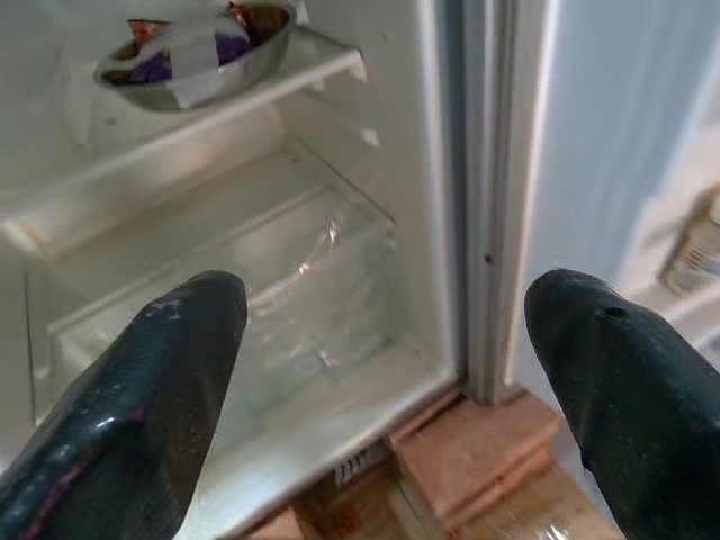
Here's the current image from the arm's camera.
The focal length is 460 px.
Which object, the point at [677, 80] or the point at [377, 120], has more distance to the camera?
the point at [377, 120]

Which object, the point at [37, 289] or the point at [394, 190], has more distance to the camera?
the point at [37, 289]

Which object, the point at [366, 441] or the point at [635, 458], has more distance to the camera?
the point at [366, 441]

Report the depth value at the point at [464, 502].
63.0 centimetres

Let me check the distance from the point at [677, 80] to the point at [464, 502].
58.4 centimetres

